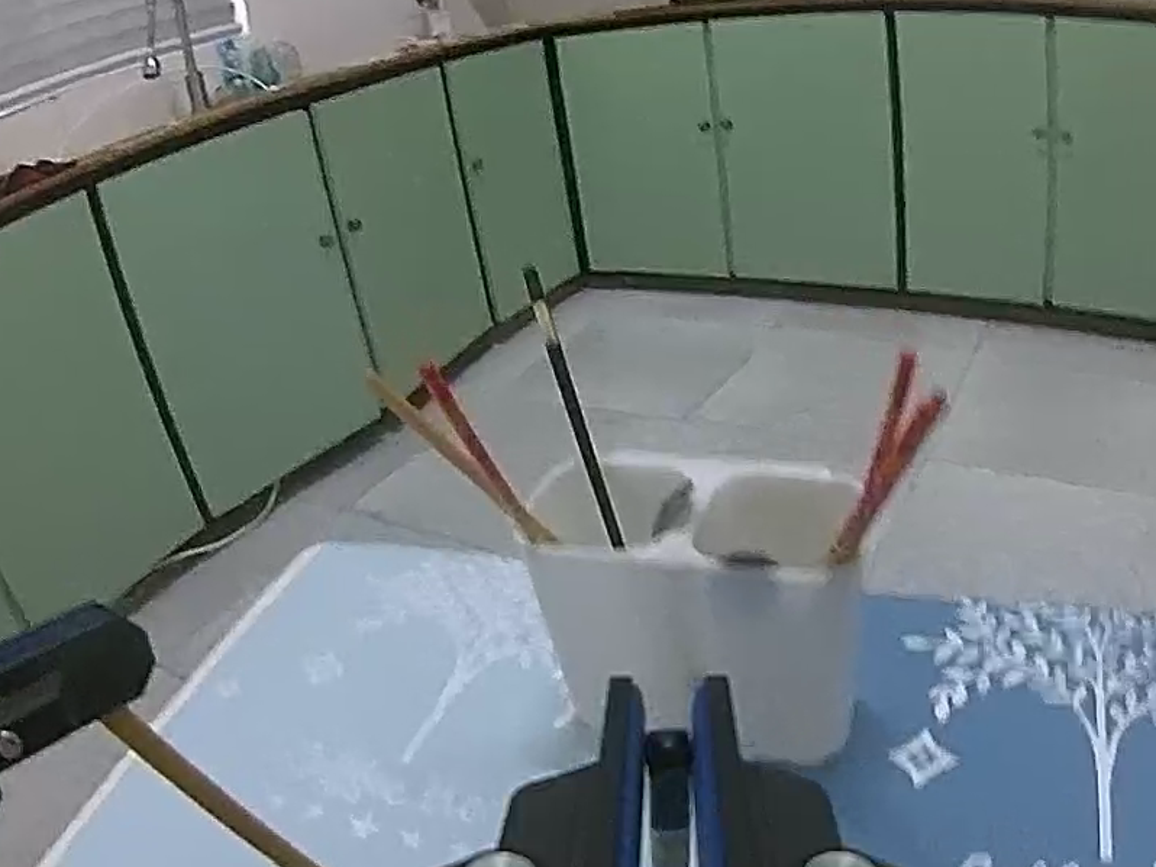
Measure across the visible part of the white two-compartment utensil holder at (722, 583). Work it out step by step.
Physical span ≈ 14.1 cm
Edges: (536, 593), (858, 619)
Span in pixels = √((858 - 536)² + (619 - 593)²) = 323 px
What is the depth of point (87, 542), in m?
1.335
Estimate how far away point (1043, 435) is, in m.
1.573
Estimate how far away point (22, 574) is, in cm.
122.3
